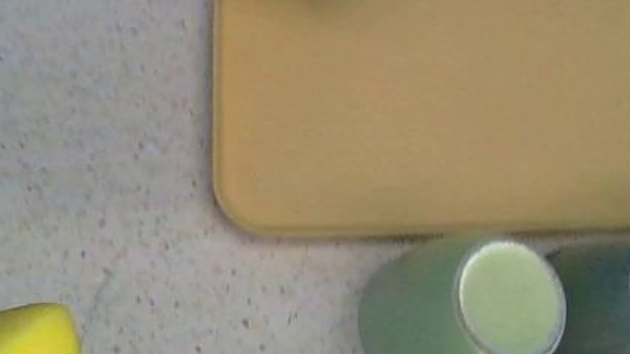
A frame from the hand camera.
### Scanning sideways across the image, starting from which edge, right or left, would the light green mug turn up later?
left

### If the light green mug gets towed away from the middle of the image, which side goes first, left or right?
right

